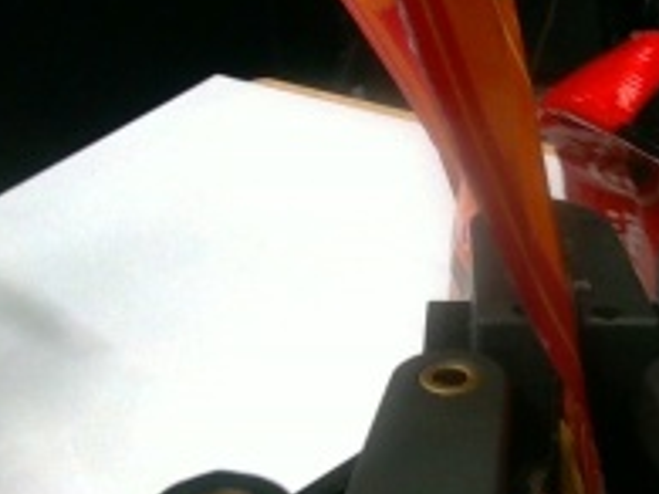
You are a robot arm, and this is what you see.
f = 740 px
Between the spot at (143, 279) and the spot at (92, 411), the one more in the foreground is the spot at (92, 411).
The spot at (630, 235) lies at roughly 210 millimetres from the camera.
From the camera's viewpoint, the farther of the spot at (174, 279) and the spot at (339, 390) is the spot at (174, 279).
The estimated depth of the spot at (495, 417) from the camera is 65 millimetres.
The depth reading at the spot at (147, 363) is 467 millimetres.
